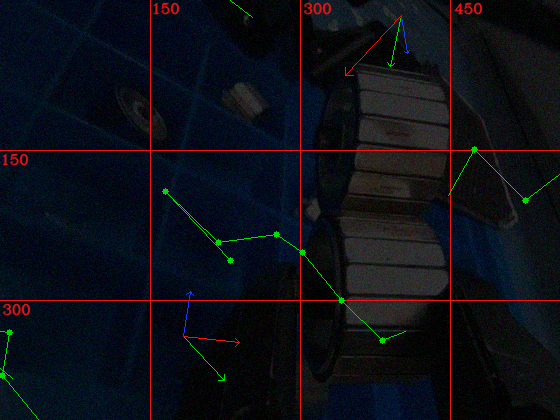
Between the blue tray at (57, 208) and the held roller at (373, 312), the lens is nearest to the held roller.
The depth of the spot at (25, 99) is 17.1 cm.
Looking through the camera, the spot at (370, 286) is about 8.1 cm away.
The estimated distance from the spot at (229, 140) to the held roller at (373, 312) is 17.7 cm.
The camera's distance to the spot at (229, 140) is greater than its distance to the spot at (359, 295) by 16.2 cm.
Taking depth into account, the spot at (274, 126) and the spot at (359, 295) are 19.8 cm apart.
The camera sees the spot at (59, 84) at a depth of 18.7 cm.
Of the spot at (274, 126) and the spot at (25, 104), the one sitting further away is the spot at (274, 126).
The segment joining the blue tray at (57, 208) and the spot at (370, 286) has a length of 14.1 cm.
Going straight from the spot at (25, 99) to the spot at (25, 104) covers 0.3 cm.
